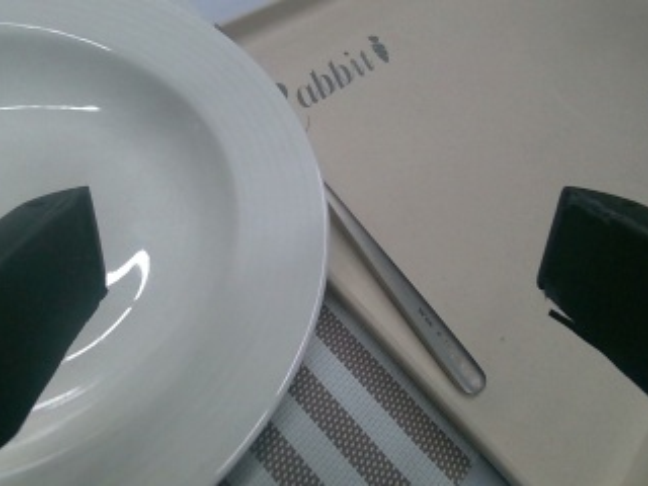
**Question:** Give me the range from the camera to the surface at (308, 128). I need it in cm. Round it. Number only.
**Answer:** 21

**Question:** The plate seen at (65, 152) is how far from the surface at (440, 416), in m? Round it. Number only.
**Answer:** 0.18

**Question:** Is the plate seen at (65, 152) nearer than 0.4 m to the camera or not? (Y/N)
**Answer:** Y.

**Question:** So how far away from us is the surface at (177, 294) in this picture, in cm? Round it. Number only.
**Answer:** 15

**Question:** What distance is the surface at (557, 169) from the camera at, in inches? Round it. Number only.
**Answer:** 9

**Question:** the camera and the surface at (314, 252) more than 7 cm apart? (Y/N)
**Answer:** Y.

